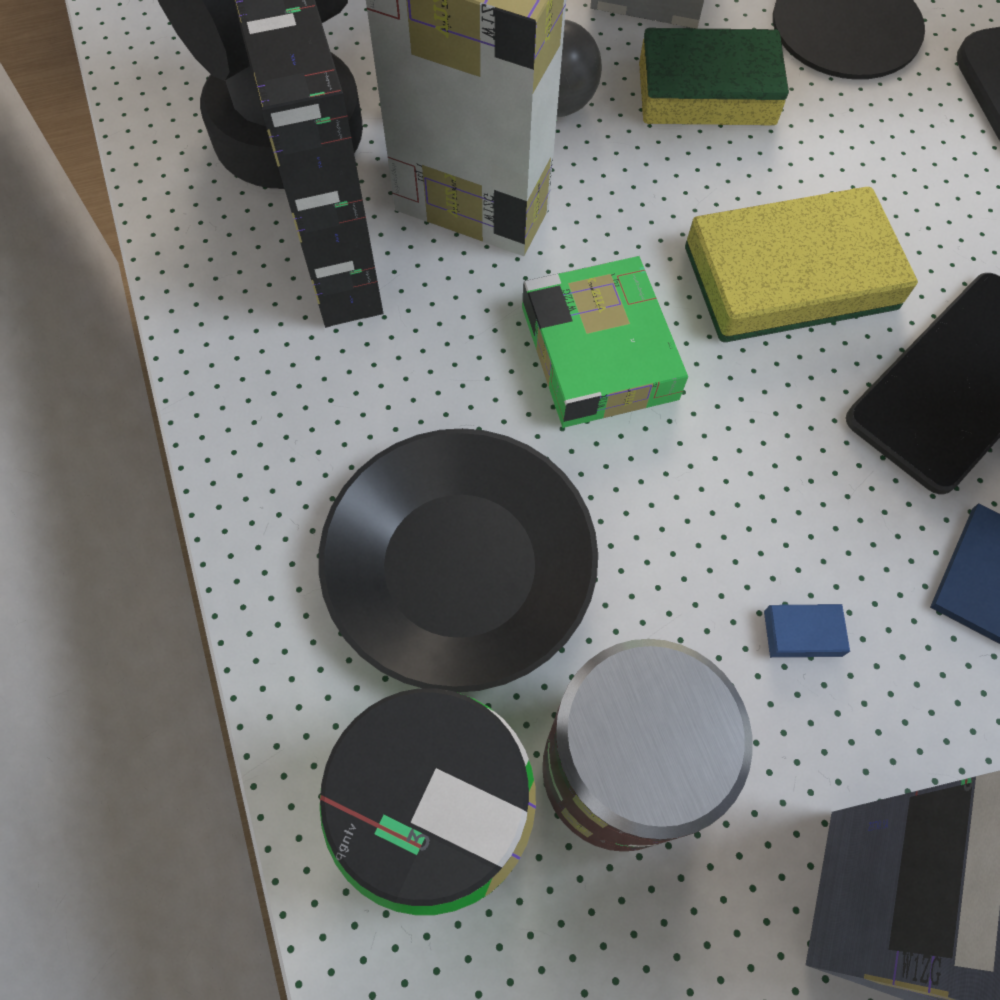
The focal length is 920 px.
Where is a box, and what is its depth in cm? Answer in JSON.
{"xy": [313, 152], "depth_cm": 42.0}
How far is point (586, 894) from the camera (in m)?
0.42
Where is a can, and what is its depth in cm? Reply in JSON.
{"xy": [646, 746], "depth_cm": 34.1}
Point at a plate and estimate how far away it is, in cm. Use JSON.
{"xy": [458, 560], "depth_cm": 48.2}
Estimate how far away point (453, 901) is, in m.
0.33
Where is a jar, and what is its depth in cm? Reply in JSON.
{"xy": [427, 801], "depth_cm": 32.7}
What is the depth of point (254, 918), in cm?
94.2
